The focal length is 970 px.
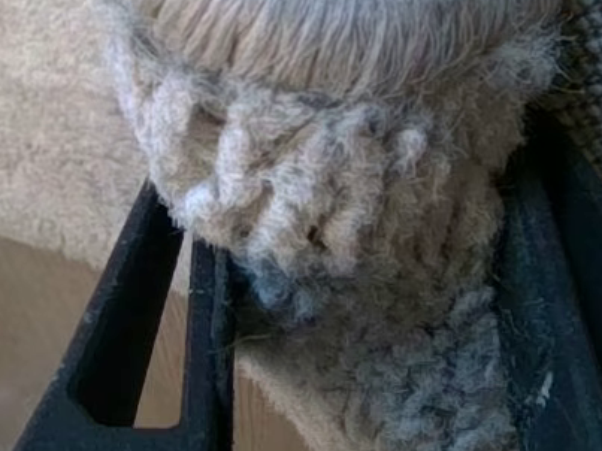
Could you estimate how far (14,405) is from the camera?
0.74 m

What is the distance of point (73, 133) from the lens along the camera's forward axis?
43.4 cm

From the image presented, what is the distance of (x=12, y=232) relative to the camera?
0.54 m

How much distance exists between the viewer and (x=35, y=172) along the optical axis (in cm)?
47.7

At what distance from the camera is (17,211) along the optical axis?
1.687 feet

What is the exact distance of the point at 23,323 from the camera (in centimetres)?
63.0
